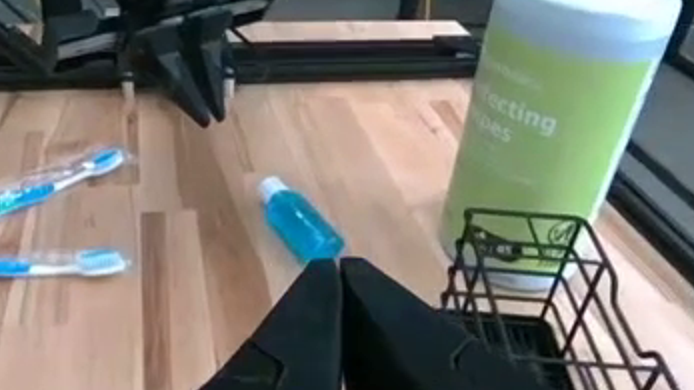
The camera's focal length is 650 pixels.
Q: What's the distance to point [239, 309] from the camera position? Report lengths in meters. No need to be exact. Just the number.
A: 0.44
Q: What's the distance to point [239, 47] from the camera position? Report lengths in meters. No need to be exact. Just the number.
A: 0.74
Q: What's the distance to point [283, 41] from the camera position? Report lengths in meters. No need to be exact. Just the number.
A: 0.77
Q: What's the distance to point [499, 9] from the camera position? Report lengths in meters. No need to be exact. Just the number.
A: 0.41
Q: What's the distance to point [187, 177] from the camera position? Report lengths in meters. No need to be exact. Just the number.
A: 0.55
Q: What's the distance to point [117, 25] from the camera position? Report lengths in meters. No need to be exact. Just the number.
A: 0.43
